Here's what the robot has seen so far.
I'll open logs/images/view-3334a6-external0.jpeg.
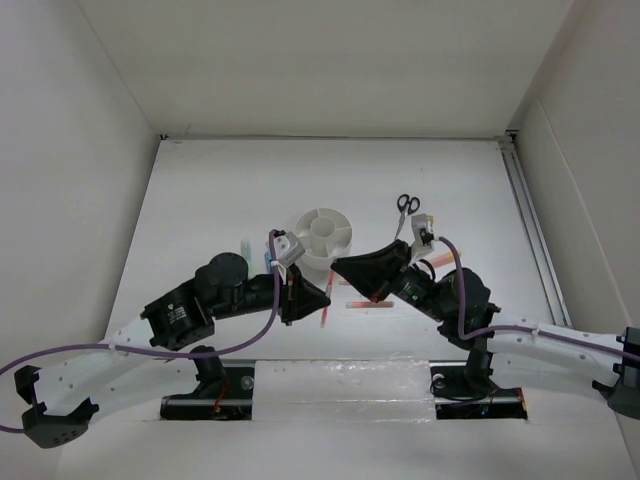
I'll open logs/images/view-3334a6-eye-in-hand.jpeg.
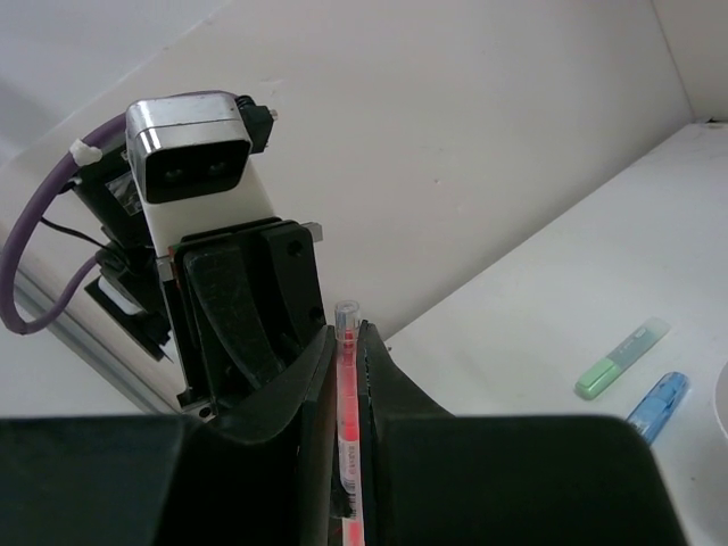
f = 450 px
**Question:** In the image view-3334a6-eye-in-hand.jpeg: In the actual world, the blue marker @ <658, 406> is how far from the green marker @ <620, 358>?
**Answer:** About 7.2cm.

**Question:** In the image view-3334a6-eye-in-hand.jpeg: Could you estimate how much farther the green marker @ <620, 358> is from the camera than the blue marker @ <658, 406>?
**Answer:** Just about 6.5cm.

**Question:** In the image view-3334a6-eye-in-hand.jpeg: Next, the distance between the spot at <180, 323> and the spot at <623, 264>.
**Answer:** 57.2cm or so.

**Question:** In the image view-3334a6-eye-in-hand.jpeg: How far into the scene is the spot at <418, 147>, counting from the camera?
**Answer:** Depth: 71.6cm.

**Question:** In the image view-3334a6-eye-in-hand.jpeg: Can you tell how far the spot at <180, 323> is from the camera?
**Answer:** Depth: 21.1cm.

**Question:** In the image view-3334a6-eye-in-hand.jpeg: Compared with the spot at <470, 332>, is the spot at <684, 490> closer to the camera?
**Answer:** Yes

